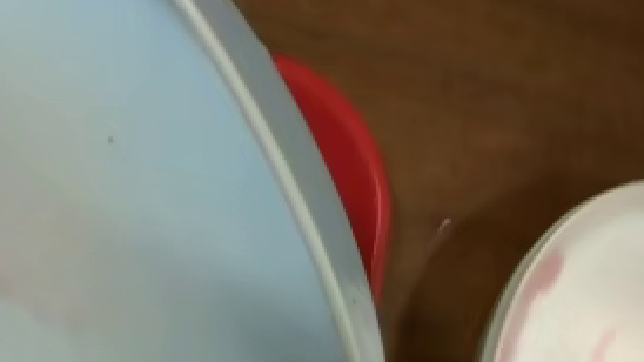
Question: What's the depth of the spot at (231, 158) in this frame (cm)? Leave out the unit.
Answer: 10.5

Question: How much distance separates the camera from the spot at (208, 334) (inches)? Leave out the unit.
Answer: 4.5

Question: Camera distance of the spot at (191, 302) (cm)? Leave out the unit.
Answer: 11.5

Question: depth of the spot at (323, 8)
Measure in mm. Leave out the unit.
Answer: 277

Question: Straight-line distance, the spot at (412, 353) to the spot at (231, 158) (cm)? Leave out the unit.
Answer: 17.6

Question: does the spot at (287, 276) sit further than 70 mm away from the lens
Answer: Yes

